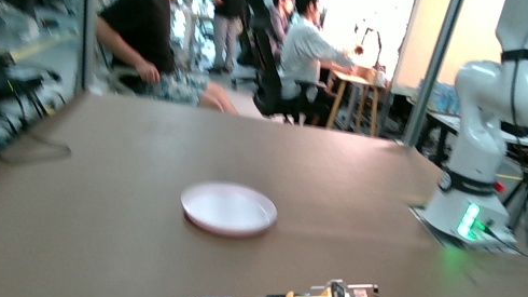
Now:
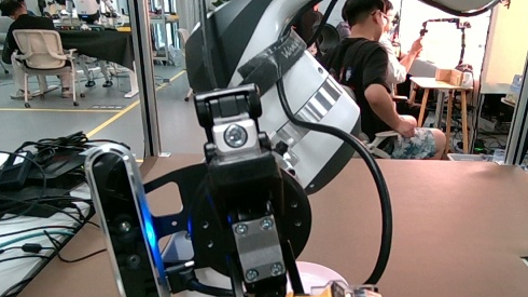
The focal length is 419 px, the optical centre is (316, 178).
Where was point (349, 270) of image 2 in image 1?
[273, 201]
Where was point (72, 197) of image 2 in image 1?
[2, 109]
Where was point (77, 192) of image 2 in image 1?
[6, 106]
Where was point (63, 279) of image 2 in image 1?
[6, 177]
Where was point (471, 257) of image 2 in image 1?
[370, 201]
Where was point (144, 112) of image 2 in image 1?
[80, 46]
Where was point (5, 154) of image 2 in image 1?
out of view
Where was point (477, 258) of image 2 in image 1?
[375, 203]
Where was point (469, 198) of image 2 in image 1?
[372, 163]
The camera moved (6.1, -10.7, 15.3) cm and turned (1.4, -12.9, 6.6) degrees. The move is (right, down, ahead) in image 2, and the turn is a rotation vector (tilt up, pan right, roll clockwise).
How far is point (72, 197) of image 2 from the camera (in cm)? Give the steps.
Match in image 1: (2, 109)
Lens distortion: small
Corrected for the turn = (2, 109) rotated by (-1.4, 12.9, -6.6) degrees = (126, 154)
Shift in x = 126 - 72 = 54 px
Pixels from centre = 126 - 316 = -190 px
Depth = (focal length * move right - pixels from centre * move ahead) / shift = (419 * 6.1 - (-190) * 15.3) / 54 = (2555.9 - (-2907)) / 54 = 5462.9 / 54 = 101.2 cm
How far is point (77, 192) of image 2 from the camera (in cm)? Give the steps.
Match in image 1: (6, 106)
Lens distortion: small
Corrected for the turn = (6, 106) rotated by (-1.4, 12.9, -6.6) degrees = (129, 151)
Shift in x = 129 - 77 = 52 px
Pixels from centre = 129 - 316 = -187 px
Depth = (focal length * move right - pixels from centre * move ahead) / shift = (419 * 6.1 - (-187) * 15.3) / 52 = (2555.9 - (-2861.1)) / 52 = 5417 / 52 = 104.2 cm
